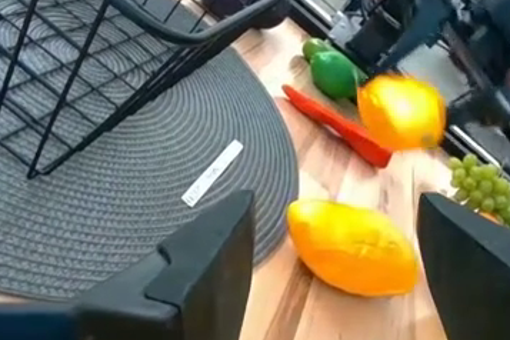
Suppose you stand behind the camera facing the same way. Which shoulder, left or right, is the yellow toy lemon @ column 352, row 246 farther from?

left

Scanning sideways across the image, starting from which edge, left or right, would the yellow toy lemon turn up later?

left

